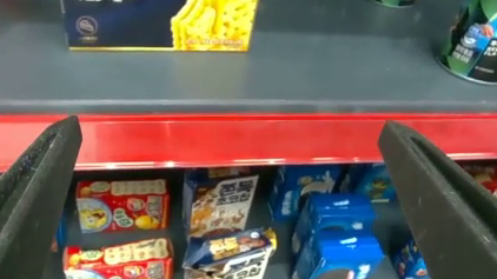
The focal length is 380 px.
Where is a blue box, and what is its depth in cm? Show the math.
Pixel: (343, 254)
Edge pixels: (295, 267), (376, 267)
Size in pixels = 376 - 295 = 81 px
Physical size ≈ 11.8 cm
Depth = focal length · physical size / size in pixels = 380 · 11.8 / 81 = 55.4 cm
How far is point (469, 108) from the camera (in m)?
0.323
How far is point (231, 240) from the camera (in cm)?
49.9
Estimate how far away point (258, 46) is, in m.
0.354
